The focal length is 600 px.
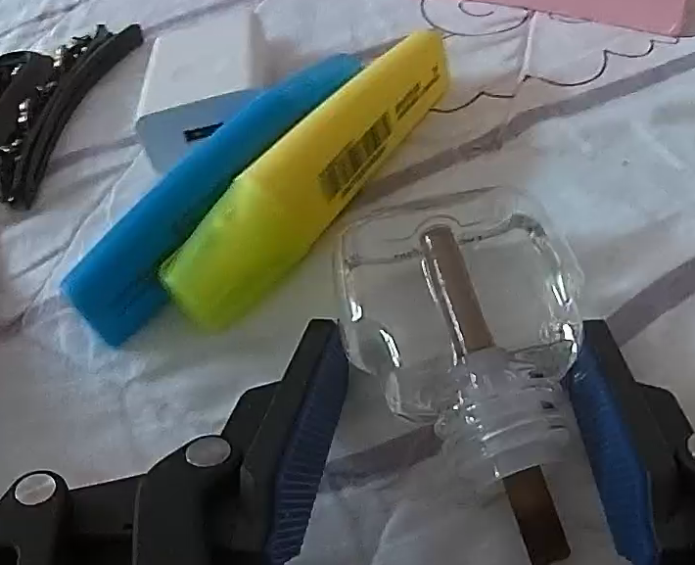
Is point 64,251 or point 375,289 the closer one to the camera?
point 375,289

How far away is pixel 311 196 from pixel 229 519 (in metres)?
0.083

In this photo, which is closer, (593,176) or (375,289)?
(375,289)

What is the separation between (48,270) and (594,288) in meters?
0.143

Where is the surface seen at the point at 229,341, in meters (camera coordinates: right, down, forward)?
(-0.027, 0.014, 0.135)

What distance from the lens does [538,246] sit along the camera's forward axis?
125 millimetres

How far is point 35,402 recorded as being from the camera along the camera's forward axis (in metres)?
0.132

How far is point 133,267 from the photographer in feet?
0.429

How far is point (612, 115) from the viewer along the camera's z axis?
156 millimetres

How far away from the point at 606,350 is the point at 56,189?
0.537 feet

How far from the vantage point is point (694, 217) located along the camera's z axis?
130 mm

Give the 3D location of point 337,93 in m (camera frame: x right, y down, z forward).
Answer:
(-0.003, -0.048, 0.149)

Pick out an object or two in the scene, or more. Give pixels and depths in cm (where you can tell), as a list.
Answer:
- yellow highlighter [314,182]: 13.9 cm
- blue highlighter [211,187]: 14.0 cm
- clear glass bottle [461,309]

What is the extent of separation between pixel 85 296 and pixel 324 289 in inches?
2.17

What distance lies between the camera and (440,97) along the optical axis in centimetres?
16.8

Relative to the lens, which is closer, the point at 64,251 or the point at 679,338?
the point at 679,338

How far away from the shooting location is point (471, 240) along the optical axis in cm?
12.8

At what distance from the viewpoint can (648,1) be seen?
6.74 inches
